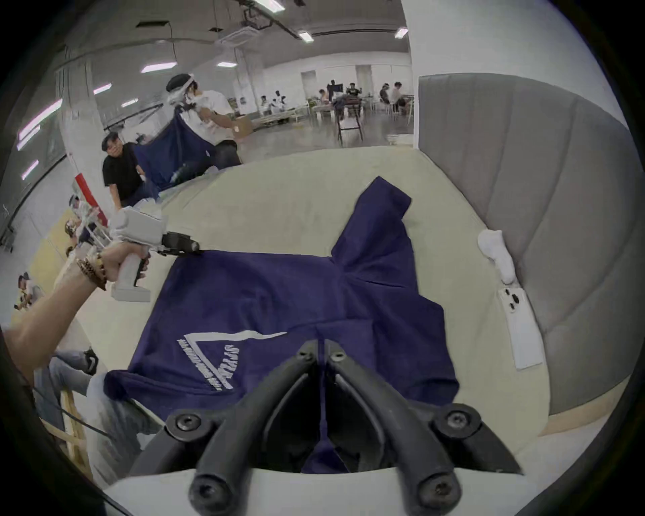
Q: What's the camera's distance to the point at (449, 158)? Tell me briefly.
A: Its depth is about 500 millimeters.
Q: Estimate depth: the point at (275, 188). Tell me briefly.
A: 632 millimeters.
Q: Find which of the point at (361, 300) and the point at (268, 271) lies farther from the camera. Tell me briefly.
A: That would be the point at (268, 271).
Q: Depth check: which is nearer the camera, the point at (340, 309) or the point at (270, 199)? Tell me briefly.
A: Pretty sure it's the point at (340, 309).
